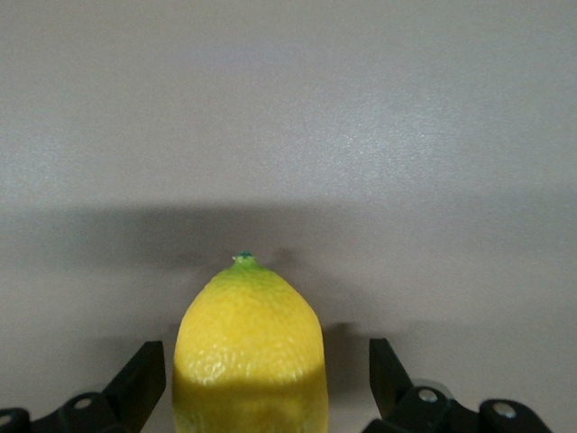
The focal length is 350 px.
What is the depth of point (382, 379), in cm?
12.8
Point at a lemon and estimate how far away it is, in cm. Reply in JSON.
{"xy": [249, 373], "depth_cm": 11.5}
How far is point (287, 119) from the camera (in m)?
0.160
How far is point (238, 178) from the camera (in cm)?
16.2
